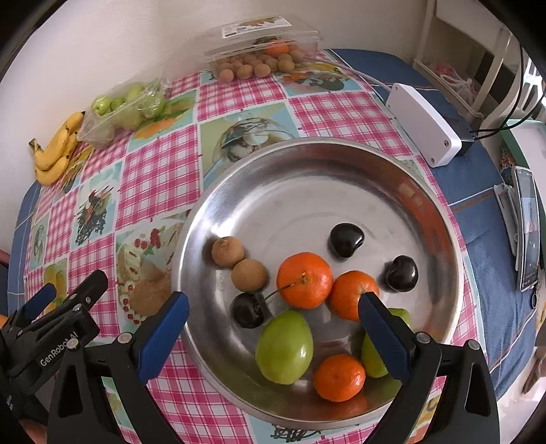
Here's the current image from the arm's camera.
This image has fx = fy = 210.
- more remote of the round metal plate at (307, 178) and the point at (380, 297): The round metal plate at (307, 178)
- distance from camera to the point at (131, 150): 24.7 cm
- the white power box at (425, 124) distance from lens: 17.1 cm
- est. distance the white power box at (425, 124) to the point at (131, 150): 40.1 cm
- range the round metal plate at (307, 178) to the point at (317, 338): 14.1 cm
